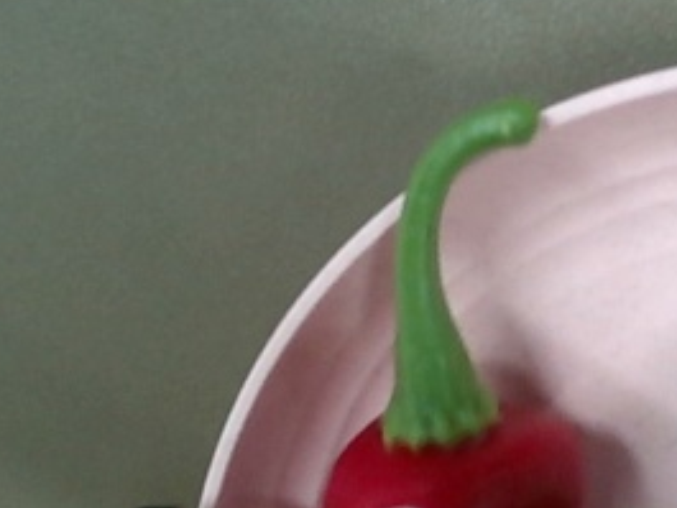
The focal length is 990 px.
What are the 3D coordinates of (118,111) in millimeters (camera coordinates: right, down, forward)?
(-43, -28, 201)

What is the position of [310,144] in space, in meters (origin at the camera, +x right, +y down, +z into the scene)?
(-0.005, -0.021, 0.186)

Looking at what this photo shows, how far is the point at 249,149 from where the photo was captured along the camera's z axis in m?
0.19

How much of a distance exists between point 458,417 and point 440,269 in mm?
28

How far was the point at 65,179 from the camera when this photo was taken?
0.21 meters

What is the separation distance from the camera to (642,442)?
0.541 feet

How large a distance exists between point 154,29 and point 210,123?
2.2 cm

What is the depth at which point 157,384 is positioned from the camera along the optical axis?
0.20 m

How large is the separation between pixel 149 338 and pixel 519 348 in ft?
0.25

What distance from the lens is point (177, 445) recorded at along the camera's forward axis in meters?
0.20

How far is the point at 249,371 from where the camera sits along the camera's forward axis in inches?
7.73

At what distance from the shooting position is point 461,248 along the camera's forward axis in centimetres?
16.2

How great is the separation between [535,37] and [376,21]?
2.9 cm

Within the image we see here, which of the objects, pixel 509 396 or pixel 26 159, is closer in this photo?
pixel 509 396

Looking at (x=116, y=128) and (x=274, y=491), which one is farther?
(x=116, y=128)

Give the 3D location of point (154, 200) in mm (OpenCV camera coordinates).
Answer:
(-36, -11, 200)

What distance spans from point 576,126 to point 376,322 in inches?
1.77

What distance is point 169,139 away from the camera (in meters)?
0.20

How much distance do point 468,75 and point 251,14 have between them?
0.04 metres

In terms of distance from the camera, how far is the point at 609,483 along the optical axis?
0.17 m

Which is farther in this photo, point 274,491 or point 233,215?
point 233,215
